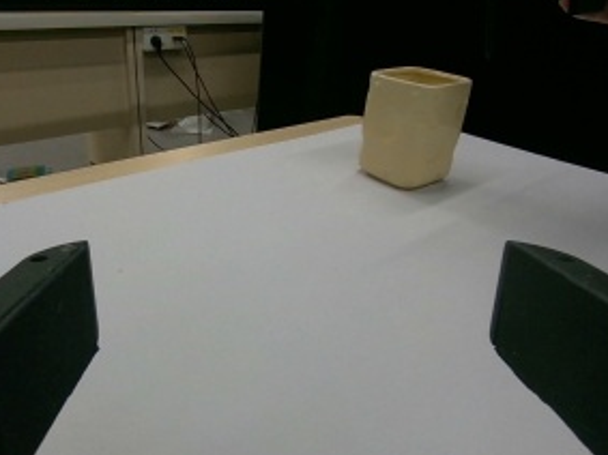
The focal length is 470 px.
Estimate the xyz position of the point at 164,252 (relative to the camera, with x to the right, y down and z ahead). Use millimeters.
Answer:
(-109, 19, 354)

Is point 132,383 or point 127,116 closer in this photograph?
point 132,383

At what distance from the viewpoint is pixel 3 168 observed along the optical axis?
72.73 inches

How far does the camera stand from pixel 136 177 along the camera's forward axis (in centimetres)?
47.0

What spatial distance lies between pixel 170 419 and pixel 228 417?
28 mm

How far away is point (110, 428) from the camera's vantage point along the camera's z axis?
213mm

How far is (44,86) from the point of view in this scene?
141.2cm

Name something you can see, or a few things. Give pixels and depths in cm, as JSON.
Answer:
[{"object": "cup", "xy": [413, 125], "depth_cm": 47.2}]

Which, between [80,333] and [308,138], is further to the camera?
[308,138]

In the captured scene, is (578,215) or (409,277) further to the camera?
(578,215)

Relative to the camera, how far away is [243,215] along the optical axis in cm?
42.1

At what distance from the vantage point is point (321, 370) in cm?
26.6

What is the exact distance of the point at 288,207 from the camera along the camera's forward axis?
44.6 cm

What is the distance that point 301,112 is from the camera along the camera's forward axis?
49.71 inches

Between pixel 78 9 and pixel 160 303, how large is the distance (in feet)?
3.246

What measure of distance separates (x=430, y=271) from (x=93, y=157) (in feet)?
6.270

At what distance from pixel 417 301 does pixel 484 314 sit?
0.146 ft

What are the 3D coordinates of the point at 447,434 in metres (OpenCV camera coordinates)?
(0.071, 0.103, 0.239)
